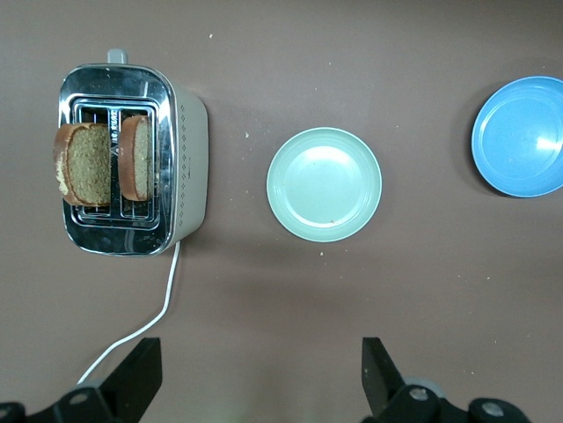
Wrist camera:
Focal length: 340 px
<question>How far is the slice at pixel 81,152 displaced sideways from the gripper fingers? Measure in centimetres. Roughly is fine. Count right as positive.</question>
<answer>-24</answer>
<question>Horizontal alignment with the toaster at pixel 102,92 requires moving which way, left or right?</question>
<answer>left</answer>
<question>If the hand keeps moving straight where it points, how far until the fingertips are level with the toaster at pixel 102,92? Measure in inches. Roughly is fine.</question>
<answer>11</answer>
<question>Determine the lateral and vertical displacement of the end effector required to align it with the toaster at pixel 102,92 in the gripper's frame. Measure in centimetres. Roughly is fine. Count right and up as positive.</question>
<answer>-22, 19</answer>
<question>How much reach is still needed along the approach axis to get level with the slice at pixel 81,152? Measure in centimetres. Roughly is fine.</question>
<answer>26</answer>
